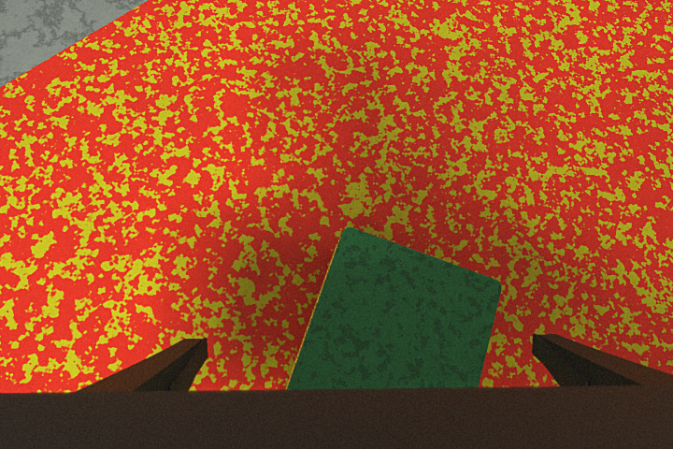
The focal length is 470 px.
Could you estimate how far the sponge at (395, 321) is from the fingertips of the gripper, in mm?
18 mm
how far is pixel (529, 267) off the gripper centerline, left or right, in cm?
right: 7.7 cm
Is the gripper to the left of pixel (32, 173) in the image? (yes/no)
no
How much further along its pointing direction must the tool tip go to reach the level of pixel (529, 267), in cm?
6.1 cm
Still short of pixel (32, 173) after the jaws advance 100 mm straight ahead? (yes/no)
no
